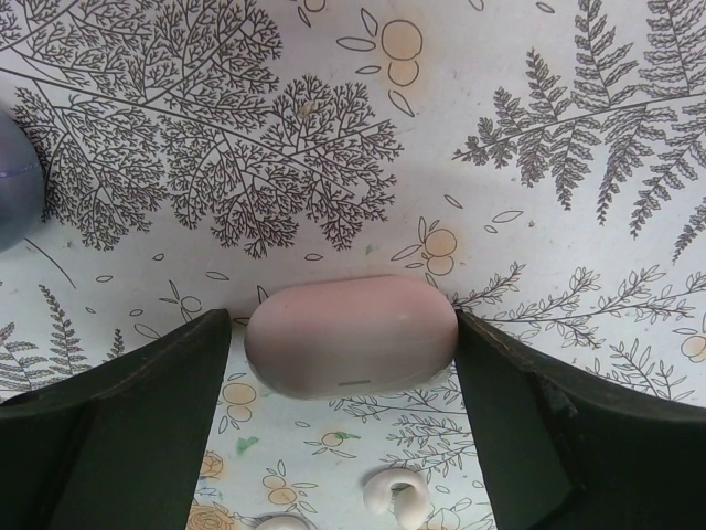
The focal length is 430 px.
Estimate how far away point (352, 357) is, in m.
0.13
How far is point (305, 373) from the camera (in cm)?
12.9
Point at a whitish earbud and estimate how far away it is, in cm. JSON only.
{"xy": [413, 507], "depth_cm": 17.7}
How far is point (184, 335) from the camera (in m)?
0.12
